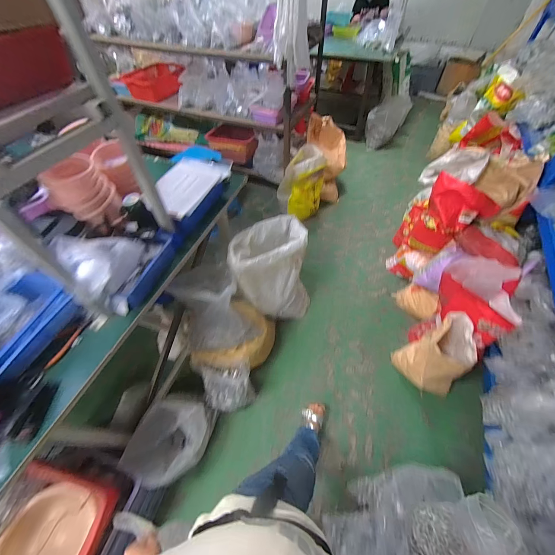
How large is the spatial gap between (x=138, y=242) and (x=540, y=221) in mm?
1710

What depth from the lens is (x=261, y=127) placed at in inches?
69.57

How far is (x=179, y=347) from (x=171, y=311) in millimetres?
192

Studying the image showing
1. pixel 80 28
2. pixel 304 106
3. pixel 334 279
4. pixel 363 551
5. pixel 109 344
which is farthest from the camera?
pixel 304 106

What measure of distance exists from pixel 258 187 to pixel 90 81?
1615 millimetres

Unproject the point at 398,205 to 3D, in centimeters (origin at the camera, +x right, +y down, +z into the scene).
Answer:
(96.4, -57.2, 209.0)

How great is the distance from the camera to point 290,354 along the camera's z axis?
1.358m

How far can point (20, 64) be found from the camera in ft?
1.672

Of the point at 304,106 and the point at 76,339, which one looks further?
the point at 304,106

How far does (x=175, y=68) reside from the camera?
2103 mm

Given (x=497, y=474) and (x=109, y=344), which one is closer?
(x=109, y=344)

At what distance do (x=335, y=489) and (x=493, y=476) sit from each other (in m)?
0.599

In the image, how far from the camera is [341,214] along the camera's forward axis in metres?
2.100

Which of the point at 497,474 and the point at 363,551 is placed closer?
the point at 363,551

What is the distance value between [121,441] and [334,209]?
76.80 inches

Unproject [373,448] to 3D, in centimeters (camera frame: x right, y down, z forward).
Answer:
(42.7, 76.2, 117.4)

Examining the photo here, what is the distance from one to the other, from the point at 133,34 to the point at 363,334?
233.9 centimetres

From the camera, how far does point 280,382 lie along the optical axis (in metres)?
1.311

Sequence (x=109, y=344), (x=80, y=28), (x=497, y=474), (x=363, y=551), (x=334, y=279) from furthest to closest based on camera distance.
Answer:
(x=334, y=279) → (x=497, y=474) → (x=363, y=551) → (x=109, y=344) → (x=80, y=28)

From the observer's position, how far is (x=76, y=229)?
0.830 meters

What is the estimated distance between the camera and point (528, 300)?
4.080 ft

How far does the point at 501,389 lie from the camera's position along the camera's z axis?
3.545ft

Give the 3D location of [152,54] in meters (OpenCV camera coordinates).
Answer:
(-0.993, -1.775, 2.083)
